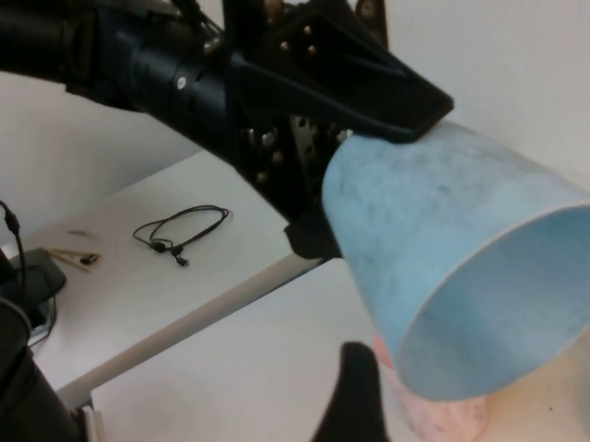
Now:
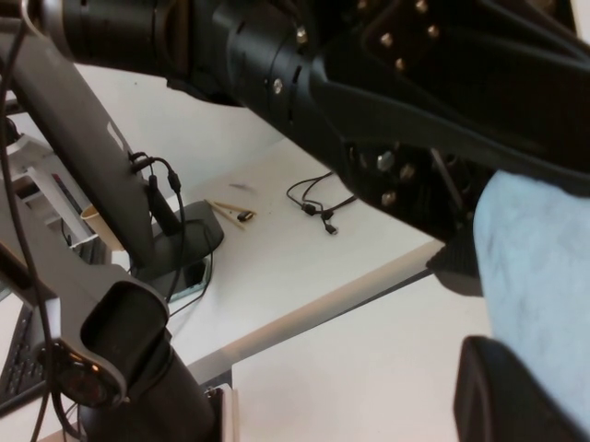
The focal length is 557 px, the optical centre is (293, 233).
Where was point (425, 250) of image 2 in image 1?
[270, 271]
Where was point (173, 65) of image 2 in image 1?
[76, 73]
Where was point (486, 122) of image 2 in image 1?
moved
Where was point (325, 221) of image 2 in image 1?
[176, 255]
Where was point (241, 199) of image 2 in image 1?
[83, 244]
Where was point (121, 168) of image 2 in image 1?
out of view
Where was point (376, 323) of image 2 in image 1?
[234, 333]
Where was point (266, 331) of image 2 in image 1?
[124, 358]
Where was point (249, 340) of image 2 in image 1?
[106, 368]
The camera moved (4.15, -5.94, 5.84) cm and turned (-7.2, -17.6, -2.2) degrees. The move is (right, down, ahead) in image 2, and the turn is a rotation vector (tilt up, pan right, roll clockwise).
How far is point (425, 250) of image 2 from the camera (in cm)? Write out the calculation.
In image 1: (270, 271)
Lens distortion: small
Corrected for the turn = (270, 271) rotated by (7.2, 17.6, 2.2) degrees = (445, 203)
Disparity in y = 203 - 250 = -47 px
Pixels from centre = 203 - 233 = -30 px
Depth = (focal length × move down - pixels from centre × move ahead) / disparity = (557 × (-5.94) - (-30) × 5.84) / (-47) = (-3308.58 - (-175.2)) / (-47) = -3133.38 / (-47) = 66.7 cm
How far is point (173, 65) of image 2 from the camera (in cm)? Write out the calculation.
In image 1: (76, 73)
Lens distortion: small
Corrected for the turn = (76, 73) rotated by (7.2, 17.6, 2.2) degrees = (259, 2)
Disparity in x = 259 - 173 = 86 px
Pixels from centre = 259 - 293 = -34 px
Depth = (focal length × move right - pixels from centre × move ahead) / disparity = (557 × 4.15 - (-34) × 5.84) / 86 = (2311.55 - (-198.56)) / 86 = 2510.11 / 86 = 29.2 cm
